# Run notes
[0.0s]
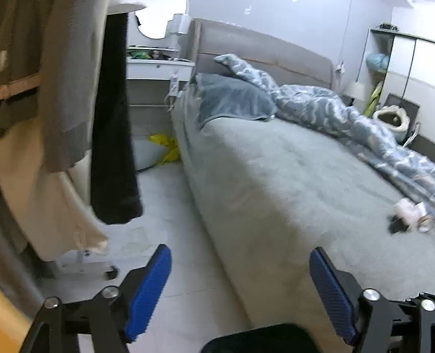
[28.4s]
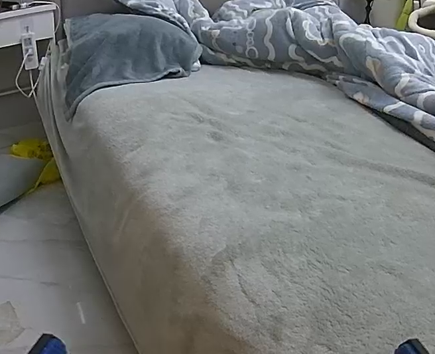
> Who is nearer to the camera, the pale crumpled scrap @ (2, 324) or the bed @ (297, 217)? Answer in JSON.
{"estimate": "bed"}
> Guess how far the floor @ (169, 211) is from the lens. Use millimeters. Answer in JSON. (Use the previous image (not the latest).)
{"estimate_mm": 1026}
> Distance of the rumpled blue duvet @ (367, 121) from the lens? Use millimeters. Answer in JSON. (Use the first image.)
{"estimate_mm": 864}
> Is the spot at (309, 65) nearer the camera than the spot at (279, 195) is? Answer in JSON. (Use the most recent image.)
{"estimate": false}
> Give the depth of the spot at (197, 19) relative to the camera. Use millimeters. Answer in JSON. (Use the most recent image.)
{"estimate_mm": 1359}
